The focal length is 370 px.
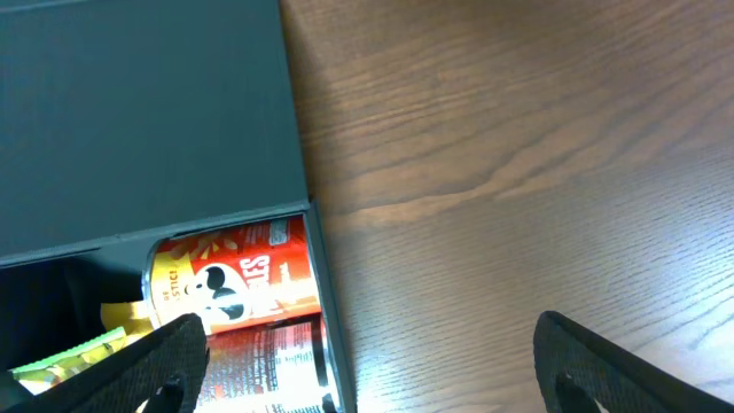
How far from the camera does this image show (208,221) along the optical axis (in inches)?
8.01

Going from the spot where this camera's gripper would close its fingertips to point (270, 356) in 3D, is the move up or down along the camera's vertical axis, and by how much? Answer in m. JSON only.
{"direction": "down", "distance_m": 0.061}

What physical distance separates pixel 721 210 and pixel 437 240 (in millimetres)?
251

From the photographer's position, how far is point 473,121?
0.954ft

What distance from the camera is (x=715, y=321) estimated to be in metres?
0.331

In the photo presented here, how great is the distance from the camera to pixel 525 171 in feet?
0.981

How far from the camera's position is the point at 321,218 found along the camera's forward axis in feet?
0.950

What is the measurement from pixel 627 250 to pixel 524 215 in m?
0.100

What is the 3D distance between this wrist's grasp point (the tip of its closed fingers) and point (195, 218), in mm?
145

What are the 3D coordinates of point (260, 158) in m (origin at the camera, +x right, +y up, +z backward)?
(-0.060, 0.026, -0.216)

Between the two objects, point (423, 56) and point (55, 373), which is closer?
point (55, 373)

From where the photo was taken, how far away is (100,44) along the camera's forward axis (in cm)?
24.4

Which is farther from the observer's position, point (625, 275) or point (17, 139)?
point (625, 275)

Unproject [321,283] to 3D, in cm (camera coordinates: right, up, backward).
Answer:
(-2.6, -4.9, -23.0)

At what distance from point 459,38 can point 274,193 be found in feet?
0.614

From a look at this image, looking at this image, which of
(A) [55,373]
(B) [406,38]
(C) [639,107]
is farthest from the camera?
(C) [639,107]

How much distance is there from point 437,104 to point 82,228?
24.5cm

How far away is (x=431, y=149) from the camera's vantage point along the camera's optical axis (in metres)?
0.291

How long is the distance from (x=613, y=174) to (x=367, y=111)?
210mm

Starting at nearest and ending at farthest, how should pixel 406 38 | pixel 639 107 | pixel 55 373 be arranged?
pixel 55 373, pixel 406 38, pixel 639 107

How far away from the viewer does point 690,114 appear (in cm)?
30.5

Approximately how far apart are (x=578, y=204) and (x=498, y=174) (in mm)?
75

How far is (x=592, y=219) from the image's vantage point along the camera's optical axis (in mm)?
309

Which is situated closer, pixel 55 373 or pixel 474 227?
pixel 55 373

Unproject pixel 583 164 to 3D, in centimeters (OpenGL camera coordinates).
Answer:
(17.9, 3.2, -30.2)

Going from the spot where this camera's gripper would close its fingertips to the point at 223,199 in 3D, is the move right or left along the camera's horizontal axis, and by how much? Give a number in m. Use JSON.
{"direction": "left", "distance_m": 0.078}

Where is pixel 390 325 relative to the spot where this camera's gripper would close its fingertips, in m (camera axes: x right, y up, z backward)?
(0.022, -0.064, -0.210)
